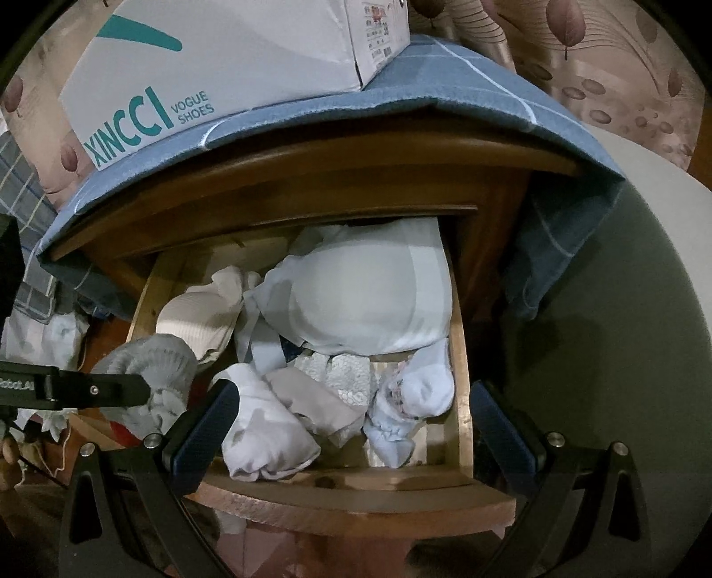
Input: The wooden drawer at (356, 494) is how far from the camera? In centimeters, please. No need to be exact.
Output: It's 14 cm away.
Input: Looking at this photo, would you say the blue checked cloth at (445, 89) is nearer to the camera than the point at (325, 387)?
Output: yes
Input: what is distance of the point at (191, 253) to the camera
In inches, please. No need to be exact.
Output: Roughly 15 in from the viewpoint.
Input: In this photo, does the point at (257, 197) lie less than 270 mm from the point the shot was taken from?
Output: yes
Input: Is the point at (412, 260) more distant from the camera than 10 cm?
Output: yes
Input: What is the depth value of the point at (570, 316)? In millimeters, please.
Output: 199 mm, roughly.
